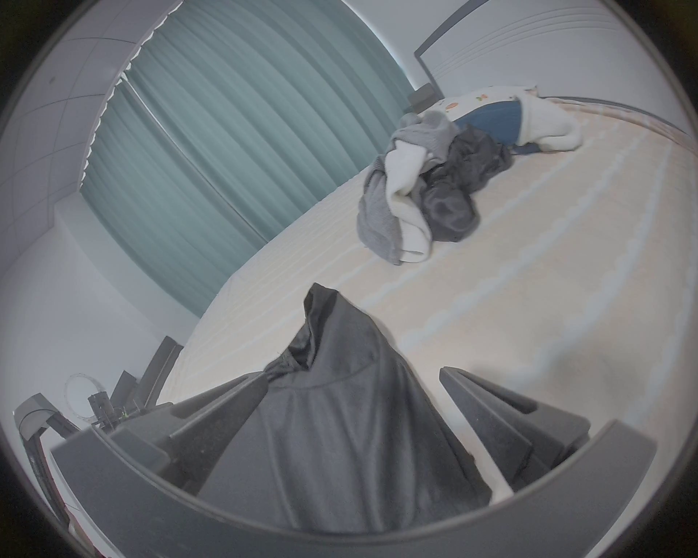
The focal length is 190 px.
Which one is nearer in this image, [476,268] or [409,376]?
[409,376]

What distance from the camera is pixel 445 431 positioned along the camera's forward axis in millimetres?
94

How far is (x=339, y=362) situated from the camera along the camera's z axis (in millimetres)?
186

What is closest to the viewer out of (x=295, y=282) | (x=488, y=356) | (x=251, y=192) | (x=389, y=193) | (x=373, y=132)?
(x=488, y=356)

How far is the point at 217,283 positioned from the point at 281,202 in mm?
1233

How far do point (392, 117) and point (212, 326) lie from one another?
1.77m

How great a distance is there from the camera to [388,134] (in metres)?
1.22

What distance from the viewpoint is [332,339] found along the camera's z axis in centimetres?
21.1

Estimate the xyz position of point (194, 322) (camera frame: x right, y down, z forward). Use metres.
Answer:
(-2.106, 0.583, 2.085)

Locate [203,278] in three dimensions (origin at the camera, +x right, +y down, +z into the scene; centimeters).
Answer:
(-167.3, -0.9, 182.9)

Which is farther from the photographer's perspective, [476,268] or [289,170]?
[289,170]

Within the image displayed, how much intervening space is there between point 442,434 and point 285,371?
0.616ft

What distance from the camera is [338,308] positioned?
0.754ft

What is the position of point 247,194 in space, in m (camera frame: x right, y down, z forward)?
(-0.845, -0.704, 1.365)

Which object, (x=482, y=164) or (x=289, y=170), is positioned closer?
(x=482, y=164)

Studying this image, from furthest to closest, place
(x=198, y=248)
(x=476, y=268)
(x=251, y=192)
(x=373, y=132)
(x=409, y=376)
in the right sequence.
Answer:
(x=198, y=248) > (x=251, y=192) > (x=373, y=132) > (x=476, y=268) > (x=409, y=376)

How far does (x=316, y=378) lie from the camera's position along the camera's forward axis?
187 mm

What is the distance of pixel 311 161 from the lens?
1271 mm

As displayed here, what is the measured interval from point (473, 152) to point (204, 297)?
2.71 metres

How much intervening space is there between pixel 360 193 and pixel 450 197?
0.49m

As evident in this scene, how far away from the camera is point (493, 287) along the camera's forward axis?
0.472ft

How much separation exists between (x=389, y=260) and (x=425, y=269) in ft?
0.18

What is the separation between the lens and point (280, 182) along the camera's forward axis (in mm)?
1339
